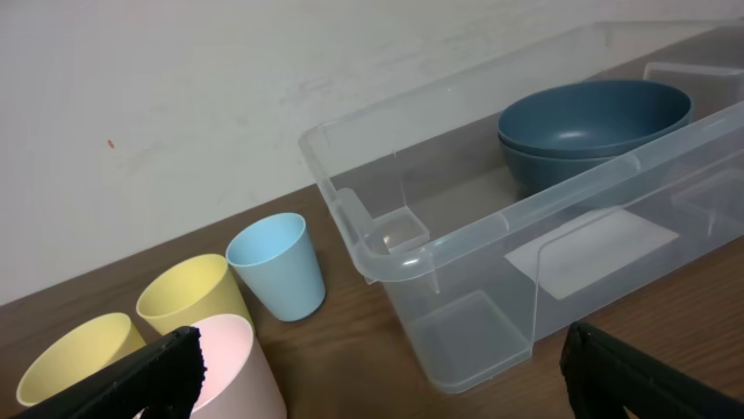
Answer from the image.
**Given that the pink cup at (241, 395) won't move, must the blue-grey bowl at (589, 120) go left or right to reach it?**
left

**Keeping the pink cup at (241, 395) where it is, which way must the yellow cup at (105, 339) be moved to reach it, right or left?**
right

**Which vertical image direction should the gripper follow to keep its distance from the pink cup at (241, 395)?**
up

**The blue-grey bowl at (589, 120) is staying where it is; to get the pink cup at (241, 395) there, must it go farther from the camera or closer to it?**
farther

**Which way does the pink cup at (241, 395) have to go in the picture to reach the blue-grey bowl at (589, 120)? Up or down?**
up

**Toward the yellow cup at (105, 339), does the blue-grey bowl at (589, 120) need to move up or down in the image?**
down

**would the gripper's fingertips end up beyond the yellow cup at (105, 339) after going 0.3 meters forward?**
yep

